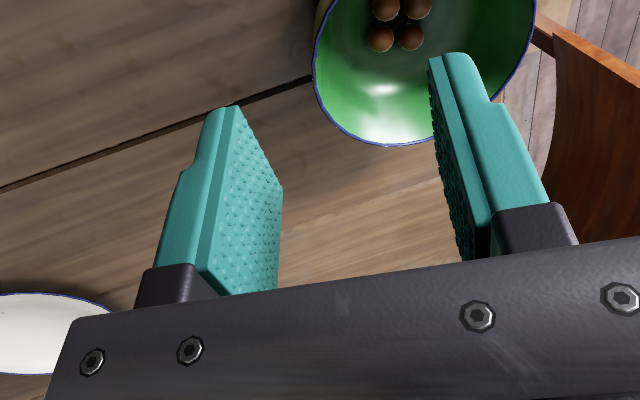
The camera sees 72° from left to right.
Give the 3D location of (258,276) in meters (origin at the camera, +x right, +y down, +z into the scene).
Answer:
(-0.015, 0.019, 0.111)

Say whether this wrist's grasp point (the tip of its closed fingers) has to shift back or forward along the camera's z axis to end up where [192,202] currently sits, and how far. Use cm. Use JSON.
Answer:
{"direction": "back", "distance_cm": 3.0}

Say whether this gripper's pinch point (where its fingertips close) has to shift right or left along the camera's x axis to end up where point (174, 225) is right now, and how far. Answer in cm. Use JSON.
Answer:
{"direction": "left", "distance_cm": 3.9}

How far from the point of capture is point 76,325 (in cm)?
7.9

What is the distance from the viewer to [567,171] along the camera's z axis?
0.720 metres

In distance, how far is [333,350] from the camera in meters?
0.063

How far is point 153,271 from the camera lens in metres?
0.089

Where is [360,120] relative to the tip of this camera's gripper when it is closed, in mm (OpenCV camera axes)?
(32, -57, 299)

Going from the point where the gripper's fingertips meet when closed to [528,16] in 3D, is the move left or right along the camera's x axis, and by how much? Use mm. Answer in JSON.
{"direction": "right", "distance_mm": 163}

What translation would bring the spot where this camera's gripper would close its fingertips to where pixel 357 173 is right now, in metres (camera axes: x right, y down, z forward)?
(0.040, -0.014, 0.432)

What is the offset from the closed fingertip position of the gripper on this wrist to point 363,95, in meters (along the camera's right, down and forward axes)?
(0.037, -0.087, 0.321)

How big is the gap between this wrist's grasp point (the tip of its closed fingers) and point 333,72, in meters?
0.315

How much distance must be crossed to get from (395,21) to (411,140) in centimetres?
11.3

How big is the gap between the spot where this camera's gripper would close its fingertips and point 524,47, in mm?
319

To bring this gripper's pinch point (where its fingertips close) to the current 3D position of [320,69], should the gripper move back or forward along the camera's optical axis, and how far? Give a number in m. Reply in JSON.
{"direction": "forward", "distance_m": 0.267}

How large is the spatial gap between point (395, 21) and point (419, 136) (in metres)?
0.111

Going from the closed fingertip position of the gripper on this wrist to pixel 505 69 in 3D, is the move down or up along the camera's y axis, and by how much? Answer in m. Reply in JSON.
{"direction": "up", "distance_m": 0.098}

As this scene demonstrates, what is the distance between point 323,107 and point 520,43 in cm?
17.8

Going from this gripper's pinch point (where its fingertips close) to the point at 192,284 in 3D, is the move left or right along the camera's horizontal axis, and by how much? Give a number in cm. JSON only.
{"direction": "left", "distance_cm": 3.2}

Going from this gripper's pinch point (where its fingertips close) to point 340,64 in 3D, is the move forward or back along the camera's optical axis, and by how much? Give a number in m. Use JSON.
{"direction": "forward", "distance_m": 0.302}
